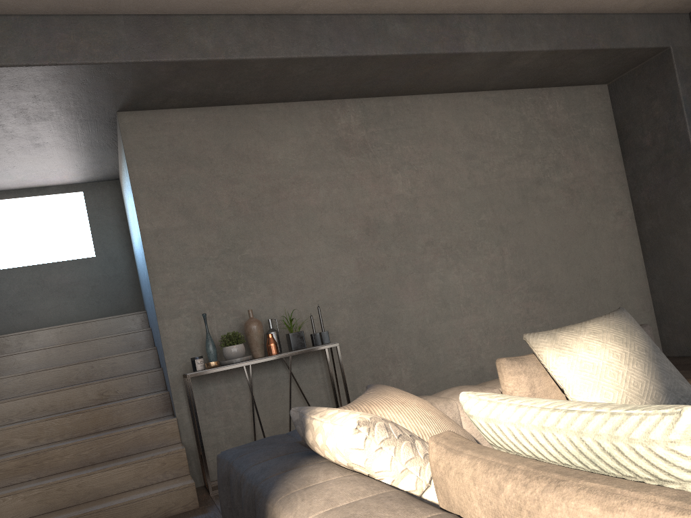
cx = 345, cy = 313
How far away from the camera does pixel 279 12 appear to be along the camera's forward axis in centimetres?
396

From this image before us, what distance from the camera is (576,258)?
559 centimetres

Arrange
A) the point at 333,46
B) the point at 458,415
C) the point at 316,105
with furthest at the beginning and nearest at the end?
1. the point at 316,105
2. the point at 333,46
3. the point at 458,415

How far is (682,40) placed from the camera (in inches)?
207

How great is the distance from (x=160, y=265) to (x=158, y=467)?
1414 millimetres

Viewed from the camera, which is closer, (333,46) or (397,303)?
(333,46)

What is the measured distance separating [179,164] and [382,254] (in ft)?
5.65

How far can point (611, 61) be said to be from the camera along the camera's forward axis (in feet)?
17.3

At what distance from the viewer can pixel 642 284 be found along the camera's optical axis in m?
5.84

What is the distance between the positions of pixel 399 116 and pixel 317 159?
0.87 m

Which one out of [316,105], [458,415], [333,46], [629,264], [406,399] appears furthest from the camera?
[629,264]

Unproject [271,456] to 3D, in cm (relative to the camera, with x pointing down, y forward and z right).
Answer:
(44, 183, -23)

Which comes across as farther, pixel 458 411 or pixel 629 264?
pixel 629 264

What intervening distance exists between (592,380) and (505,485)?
1438 millimetres

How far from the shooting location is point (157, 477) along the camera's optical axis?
388 cm

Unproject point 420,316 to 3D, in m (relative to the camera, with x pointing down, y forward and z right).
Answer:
(0.03, 4.98, 0.62)

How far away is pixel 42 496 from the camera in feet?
12.0

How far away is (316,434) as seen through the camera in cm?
159

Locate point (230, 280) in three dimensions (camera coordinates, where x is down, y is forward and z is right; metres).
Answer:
(-0.25, 4.46, -0.86)

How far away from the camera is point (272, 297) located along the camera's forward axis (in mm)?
4562

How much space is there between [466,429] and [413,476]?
3.13 feet

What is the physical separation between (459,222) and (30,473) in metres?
3.79

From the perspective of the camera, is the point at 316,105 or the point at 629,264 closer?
the point at 316,105
